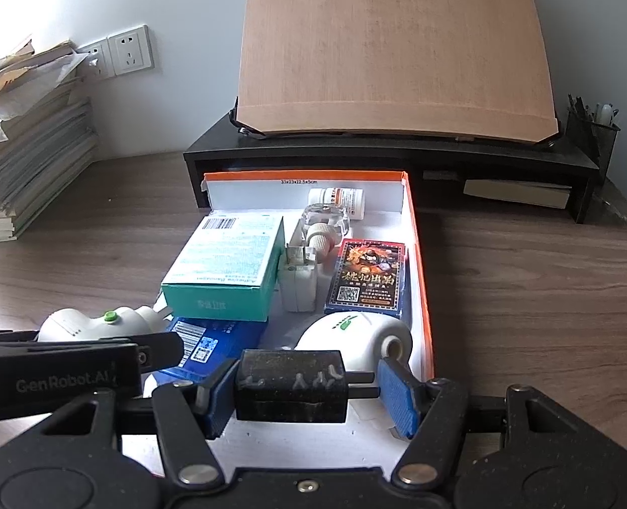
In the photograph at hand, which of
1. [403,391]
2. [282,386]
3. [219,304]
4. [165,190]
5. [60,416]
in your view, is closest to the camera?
[60,416]

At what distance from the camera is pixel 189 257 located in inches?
9.97

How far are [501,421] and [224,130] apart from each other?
450mm

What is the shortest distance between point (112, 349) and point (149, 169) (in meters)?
0.546

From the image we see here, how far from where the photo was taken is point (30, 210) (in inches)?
18.74

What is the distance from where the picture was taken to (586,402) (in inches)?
7.87

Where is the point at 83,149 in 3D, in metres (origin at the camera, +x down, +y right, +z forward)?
(-0.209, -0.439, 0.606)

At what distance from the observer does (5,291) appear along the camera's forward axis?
1.145ft

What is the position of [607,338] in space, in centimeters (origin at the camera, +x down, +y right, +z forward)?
(6.6, 25.0, 24.0)

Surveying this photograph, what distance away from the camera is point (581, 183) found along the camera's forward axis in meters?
0.350

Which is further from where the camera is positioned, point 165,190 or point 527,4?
point 165,190

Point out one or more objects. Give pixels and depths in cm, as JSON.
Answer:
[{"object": "blue carton", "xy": [210, 341], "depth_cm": 23.4}, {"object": "black monitor riser", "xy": [407, 159], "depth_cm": 37.4}, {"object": "white charger", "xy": [298, 286], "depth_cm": 27.6}, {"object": "teal carton", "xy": [226, 270], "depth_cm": 23.9}, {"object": "wooden table", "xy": [557, 306], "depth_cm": 27.6}, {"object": "black pen cup", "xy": [593, 129], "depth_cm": 41.5}]

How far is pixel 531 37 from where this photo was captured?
352 mm

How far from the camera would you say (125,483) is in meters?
0.047

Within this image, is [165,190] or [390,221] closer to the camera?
[390,221]

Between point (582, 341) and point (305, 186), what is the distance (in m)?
0.311

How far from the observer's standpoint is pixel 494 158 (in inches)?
13.85

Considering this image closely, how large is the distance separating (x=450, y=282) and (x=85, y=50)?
0.706m
